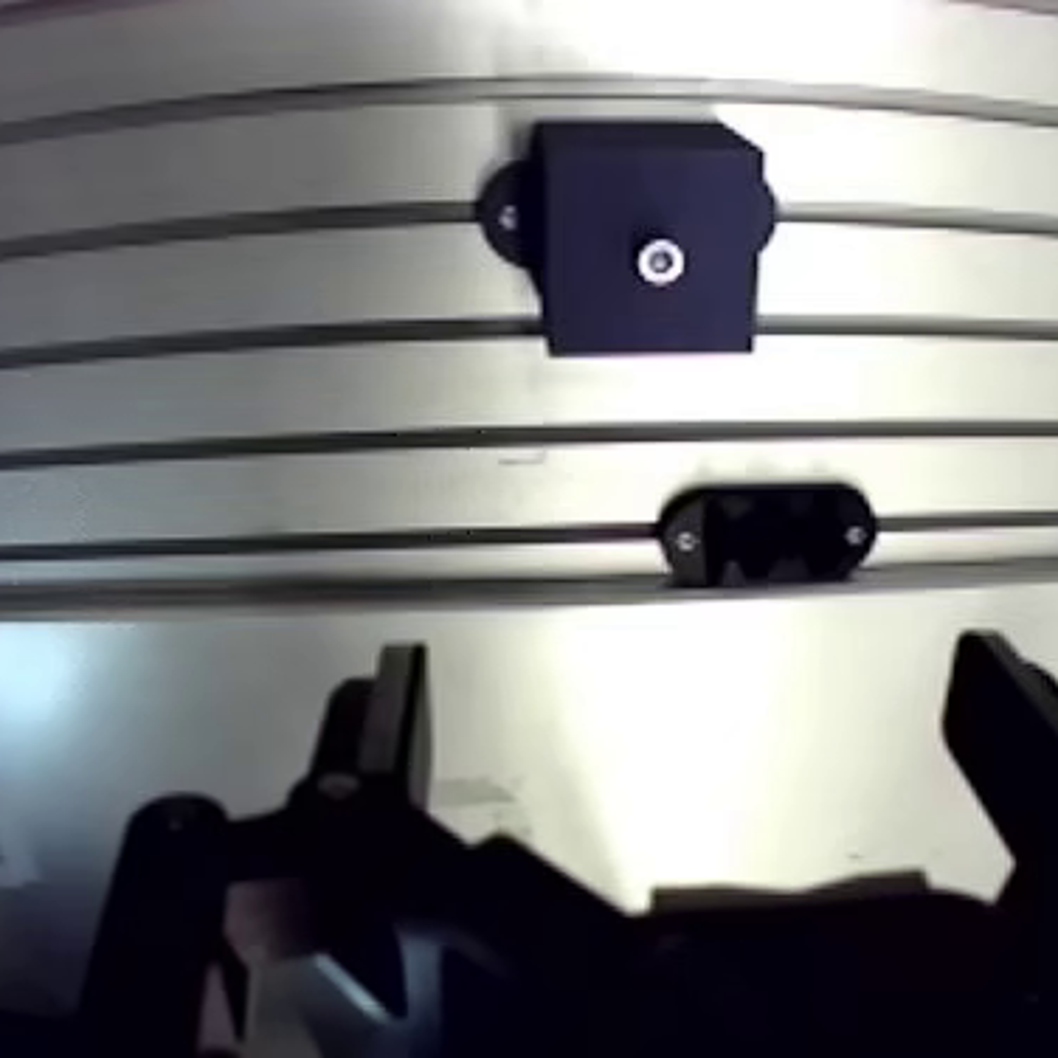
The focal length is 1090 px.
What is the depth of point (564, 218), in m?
0.350
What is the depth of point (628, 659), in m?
0.518
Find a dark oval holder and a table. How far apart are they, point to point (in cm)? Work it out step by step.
Dark oval holder: pixel (766, 530), depth ≈ 48.0 cm
Table: pixel (21, 367), depth ≈ 44.2 cm
Difference in the image plane ≈ 34.1 cm
Depth difference = 48.0 - 44.2 = 3.8 cm
Straight-line distance = sqrt(difference in the image plane^2 + depth difference^2) = sqrt(34.1^2 + 3.8^2) = 34.3 cm
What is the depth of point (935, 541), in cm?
50.3
